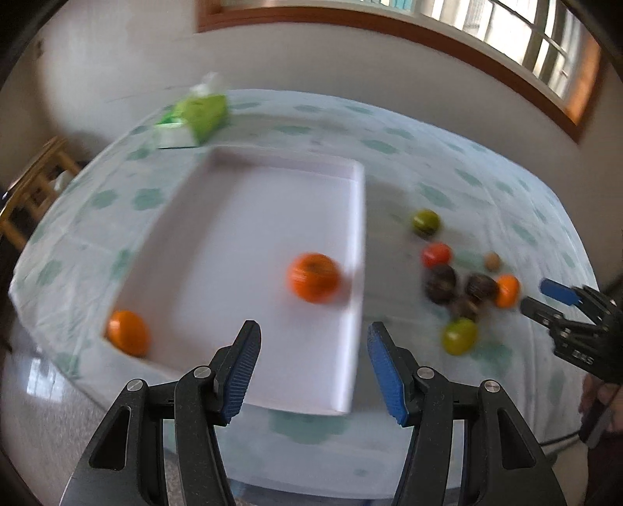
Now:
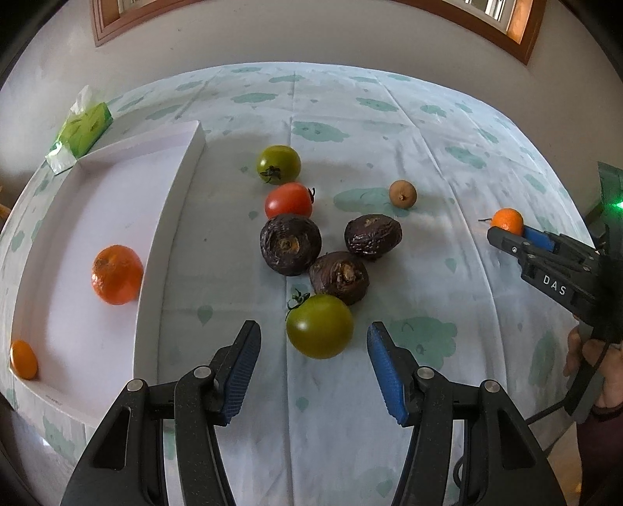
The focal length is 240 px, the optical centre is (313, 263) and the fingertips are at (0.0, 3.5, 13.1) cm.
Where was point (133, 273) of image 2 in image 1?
[338, 281]
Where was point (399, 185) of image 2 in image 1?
[491, 255]
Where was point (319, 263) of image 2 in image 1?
[456, 299]
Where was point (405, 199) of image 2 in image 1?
[494, 266]
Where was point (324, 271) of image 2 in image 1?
[460, 305]
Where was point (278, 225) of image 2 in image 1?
[440, 271]
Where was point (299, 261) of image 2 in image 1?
[448, 296]
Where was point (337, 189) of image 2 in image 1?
[455, 250]
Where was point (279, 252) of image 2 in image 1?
[440, 289]
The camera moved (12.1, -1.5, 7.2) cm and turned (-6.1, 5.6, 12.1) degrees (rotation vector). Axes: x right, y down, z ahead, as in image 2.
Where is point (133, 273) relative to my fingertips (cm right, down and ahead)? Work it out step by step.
Same point in image 1: (338, 281)
Lens distortion: too large to triangulate
Depth: about 12.5 cm
Right of the camera: about -11.8 cm
Down from the camera: about 0.6 cm
Offset = (right, down, depth) - fingertips = (-11.8, 0.6, 12.5) - (0.0, 3.5, 13.1) = (-11.8, -2.9, -0.6) cm
Between the fingers? no
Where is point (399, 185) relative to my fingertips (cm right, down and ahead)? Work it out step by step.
Same point in image 1: (491, 255)
Lens distortion: too large to triangulate
Depth: about 18.1 cm
Right of the camera: about 7.1 cm
Down from the camera: about -6.4 cm
Offset = (right, down, depth) - fingertips = (7.1, -6.4, 18.1) - (0.0, 3.5, 13.1) = (7.1, -9.9, 5.0) cm
Between the fingers? no
